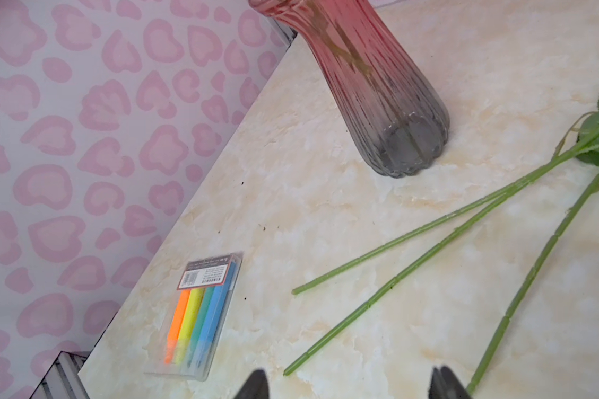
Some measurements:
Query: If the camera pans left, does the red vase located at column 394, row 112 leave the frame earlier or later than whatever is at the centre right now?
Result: Earlier.
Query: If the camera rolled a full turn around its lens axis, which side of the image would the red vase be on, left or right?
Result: Right.
